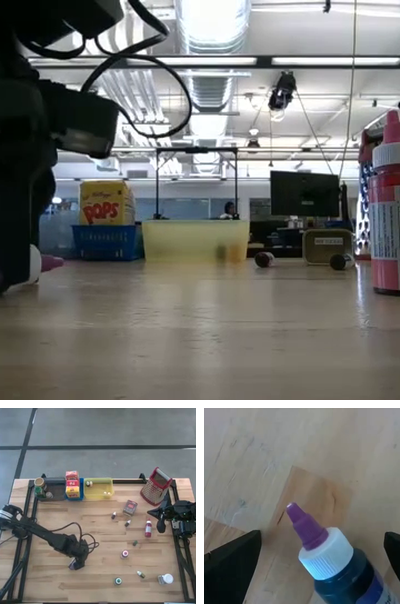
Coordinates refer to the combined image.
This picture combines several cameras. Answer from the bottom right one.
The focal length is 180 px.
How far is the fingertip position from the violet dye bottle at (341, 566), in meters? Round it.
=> Something like 0.03 meters.
